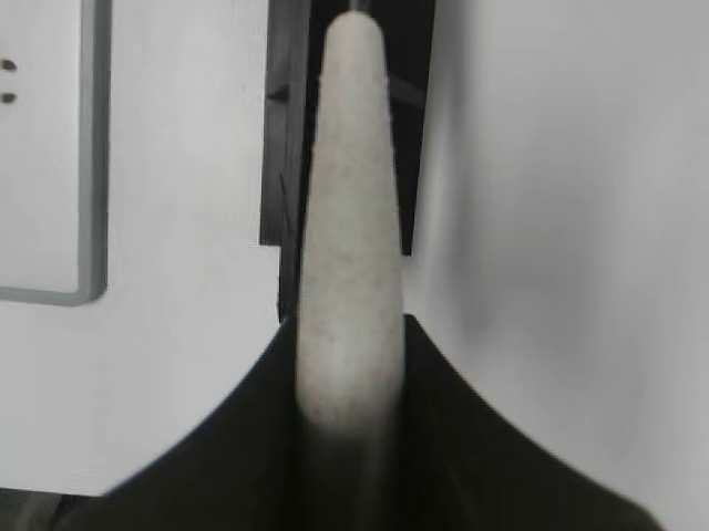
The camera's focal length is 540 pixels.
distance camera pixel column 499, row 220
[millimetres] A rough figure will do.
280 millimeters
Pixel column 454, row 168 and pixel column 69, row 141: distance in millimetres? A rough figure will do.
192 millimeters
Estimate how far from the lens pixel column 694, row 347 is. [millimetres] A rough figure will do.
292 millimeters
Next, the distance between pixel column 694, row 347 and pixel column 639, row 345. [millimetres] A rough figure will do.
29 millimeters
